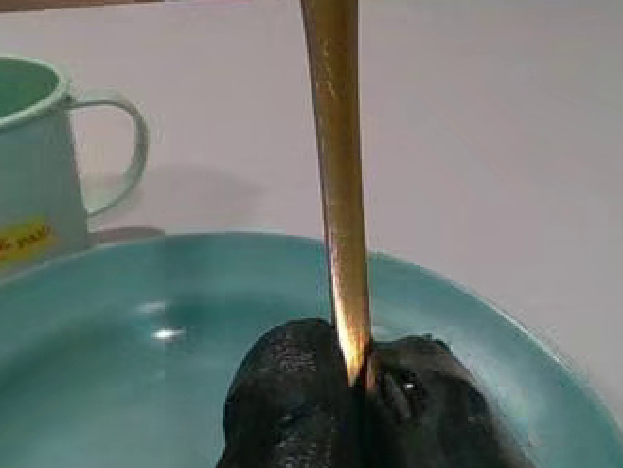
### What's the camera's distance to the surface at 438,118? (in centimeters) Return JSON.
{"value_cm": 45.1}

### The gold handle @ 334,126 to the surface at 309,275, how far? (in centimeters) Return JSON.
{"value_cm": 18.0}

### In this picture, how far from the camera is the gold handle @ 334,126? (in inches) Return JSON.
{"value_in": 3.7}

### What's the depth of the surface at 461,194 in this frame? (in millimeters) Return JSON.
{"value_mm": 378}

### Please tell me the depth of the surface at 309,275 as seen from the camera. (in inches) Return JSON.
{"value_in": 10.7}

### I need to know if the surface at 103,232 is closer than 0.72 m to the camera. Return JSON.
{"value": true}

